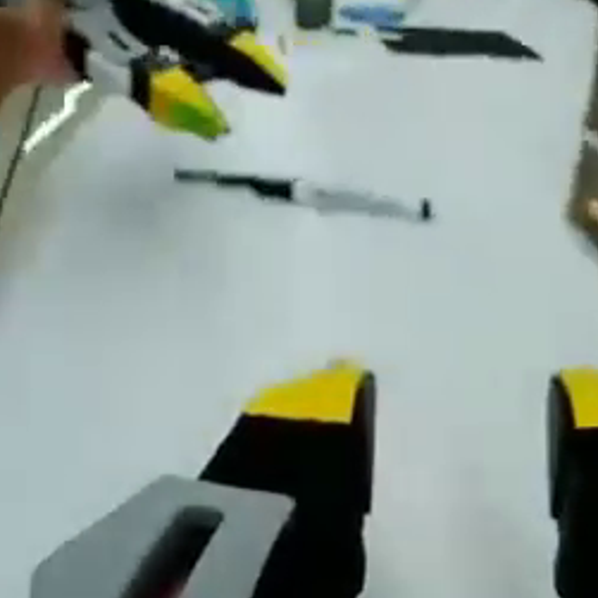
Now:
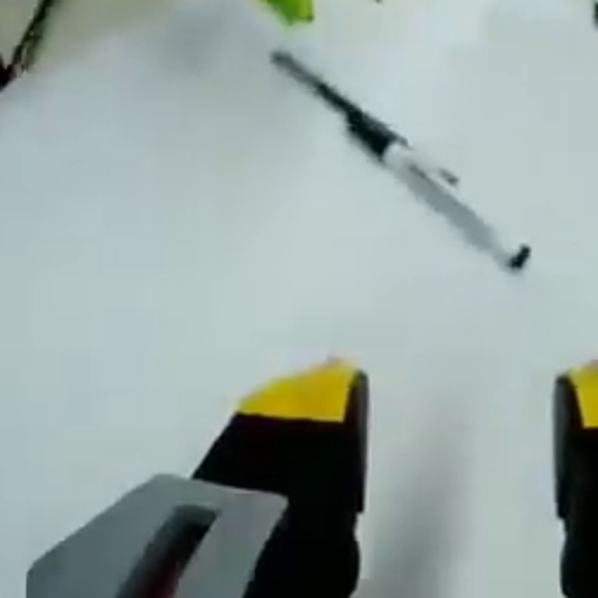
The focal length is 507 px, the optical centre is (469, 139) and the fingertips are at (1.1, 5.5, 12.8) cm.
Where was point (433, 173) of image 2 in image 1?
[332, 188]
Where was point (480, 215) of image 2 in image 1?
[380, 197]
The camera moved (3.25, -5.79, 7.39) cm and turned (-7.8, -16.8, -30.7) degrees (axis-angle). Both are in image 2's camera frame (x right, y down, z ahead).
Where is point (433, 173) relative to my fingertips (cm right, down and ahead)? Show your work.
In image 1: (332, 188)
Lens distortion: small
Corrected for the turn = (332, 188) rotated by (7.8, 16.8, 30.7) degrees = (489, 85)
Shift in y = 85 - 173 = -88 px
Pixels from centre = 85 - 139 = -54 px
Depth = (focal length * move down - pixels from centre * move ahead) / shift = (507 * (-5.79) - (-54) * 7.39) / (-88) = (-2935.53 - (-399.06)) / (-88) = -2536.47 / (-88) = 28.8 cm
Right of the camera = (x - centre x) * depth / focal length = (433 - 469) * 28.8 / 507 = -2.0 cm
Down from the camera = (y - centre y) * depth / focal length = (173 - 139) * 28.8 / 507 = 1.9 cm
Offset = (right, down, depth) - fingertips = (-2.0, 1.9, 28.8) - (1.1, 5.5, 12.8) = (-3.1, -3.6, 16.0) cm
Between the fingers? no
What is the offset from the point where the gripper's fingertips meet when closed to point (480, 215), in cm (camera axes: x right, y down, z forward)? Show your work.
In image 1: (380, 197)
Lens distortion: small
Corrected for the turn = (380, 197) rotated by (7.8, 16.8, 30.7) degrees = (524, 116)
Shift in y = 116 - 215 = -99 px
Pixels from centre = 116 - 139 = -23 px
Depth = (focal length * move down - pixels from centre * move ahead) / shift = (507 * (-5.79) - (-23) * 7.39) / (-99) = (-2935.53 - (-169.97)) / (-99) = -2765.56 / (-99) = 27.9 cm
Right of the camera = (x - centre x) * depth / focal length = (480 - 469) * 27.9 / 507 = 0.6 cm
Down from the camera = (y - centre y) * depth / focal length = (215 - 139) * 27.9 / 507 = 4.2 cm
Offset = (right, down, depth) - fingertips = (0.6, 4.2, 27.9) - (1.1, 5.5, 12.8) = (-0.5, -1.3, 15.1) cm
Between the fingers? no
